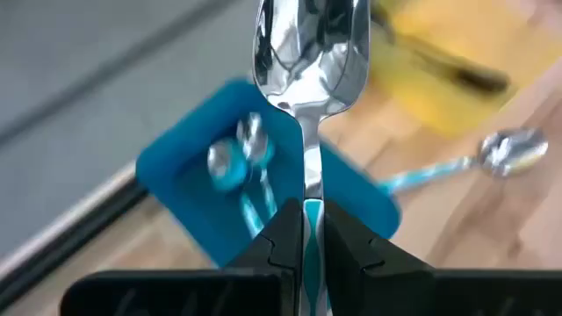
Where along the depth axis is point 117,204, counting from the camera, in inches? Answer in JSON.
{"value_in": 10.4}
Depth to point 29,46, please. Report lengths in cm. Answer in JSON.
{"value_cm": 147.6}
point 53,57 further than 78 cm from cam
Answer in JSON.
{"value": true}
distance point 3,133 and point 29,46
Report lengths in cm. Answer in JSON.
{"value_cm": 51.4}
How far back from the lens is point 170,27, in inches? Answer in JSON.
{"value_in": 59.5}
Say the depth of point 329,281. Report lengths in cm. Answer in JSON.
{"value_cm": 8.1}
